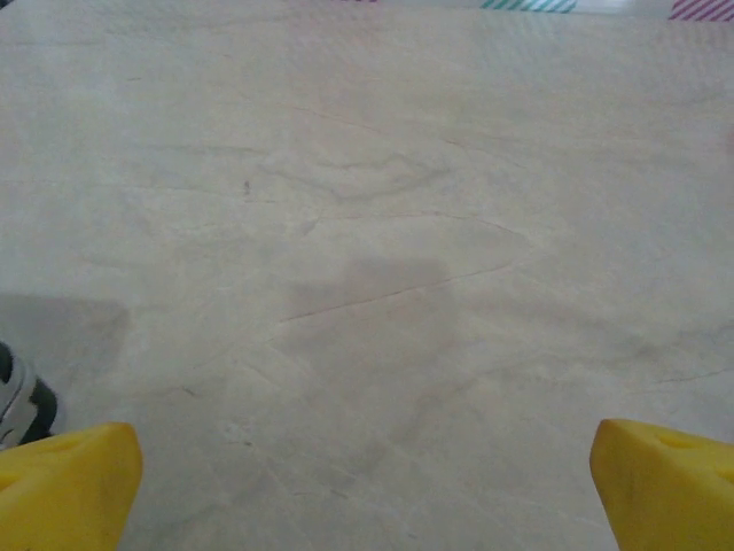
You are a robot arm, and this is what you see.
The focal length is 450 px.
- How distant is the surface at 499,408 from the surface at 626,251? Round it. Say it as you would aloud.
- Eleven centimetres.
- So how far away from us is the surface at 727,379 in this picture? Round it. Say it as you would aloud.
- Seventeen centimetres.
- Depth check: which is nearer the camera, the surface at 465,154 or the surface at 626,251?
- The surface at 626,251.
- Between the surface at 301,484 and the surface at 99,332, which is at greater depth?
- The surface at 99,332.
